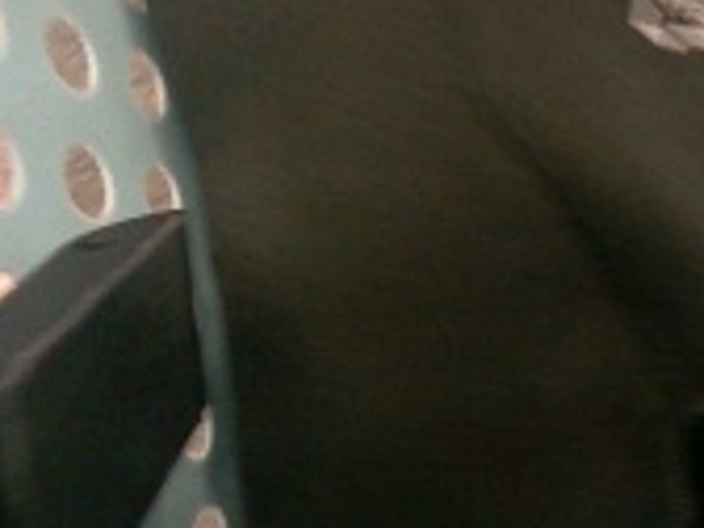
i need the depth for the glove at column 534, row 312
In inches, please. Answer in JSON.

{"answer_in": 3.6}

Give the depth of point column 651, row 400 relative to the camera. In inches, please. Answer in JSON.

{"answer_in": 3.5}

What distance separates the glove at column 534, row 312 from point column 471, row 60? In inches, please. Answer in JSON.

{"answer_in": 1.1}

Range to point column 454, row 400? In inches, please. Answer in JSON.

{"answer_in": 3.6}

From the camera, how far is point column 362, row 328? In inches, please. Answer in JSON.

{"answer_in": 3.8}

